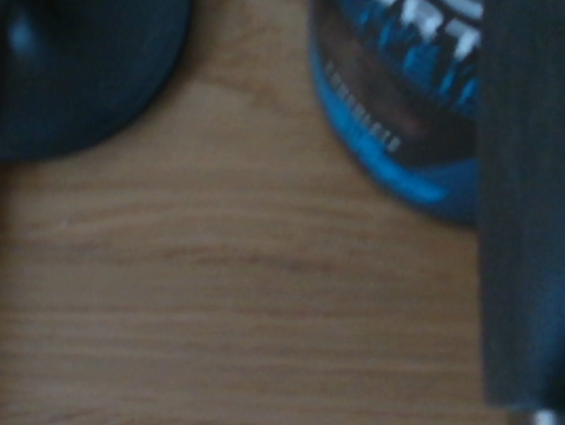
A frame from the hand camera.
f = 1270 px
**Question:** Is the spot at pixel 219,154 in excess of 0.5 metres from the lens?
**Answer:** no

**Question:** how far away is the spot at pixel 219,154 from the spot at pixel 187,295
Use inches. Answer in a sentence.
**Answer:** In the real scene, the spot at pixel 187,295 and the spot at pixel 219,154 are separated by 1.7 inches, point to point.

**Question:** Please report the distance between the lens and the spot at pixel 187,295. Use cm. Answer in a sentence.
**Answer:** In this image, the depth of the spot at pixel 187,295 is roughly 38.5 centimetres.

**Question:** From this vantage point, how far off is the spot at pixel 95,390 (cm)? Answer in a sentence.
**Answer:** The spot at pixel 95,390 lies at roughly 38.2 centimetres from the camera.

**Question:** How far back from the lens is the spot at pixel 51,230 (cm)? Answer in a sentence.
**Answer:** The spot at pixel 51,230 sits 38.7 centimetres from the camera.

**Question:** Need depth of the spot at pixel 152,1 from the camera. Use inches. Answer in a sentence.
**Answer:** The distance between the lens and the spot at pixel 152,1 is 15.6 inches.

